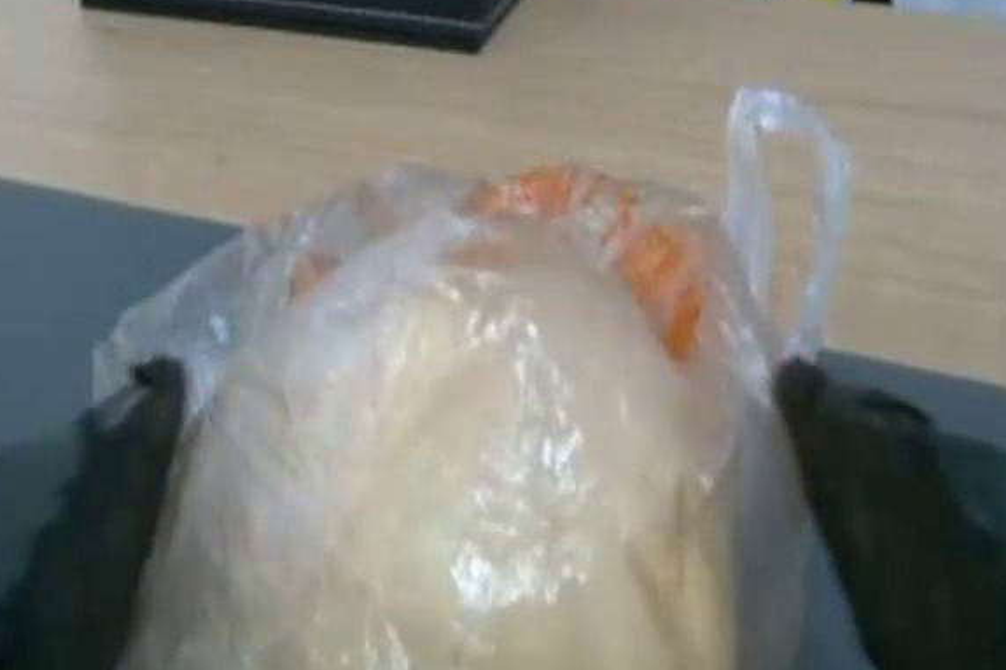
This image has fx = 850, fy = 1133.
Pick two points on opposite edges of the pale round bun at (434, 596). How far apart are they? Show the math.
Physical size ~ 7.3 cm
Edge pixels: (142, 596), (730, 596)
Size in pixels = 730 - 142 = 588 px
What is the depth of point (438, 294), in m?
0.106
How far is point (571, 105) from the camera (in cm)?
30.5
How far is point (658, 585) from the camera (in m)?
0.094
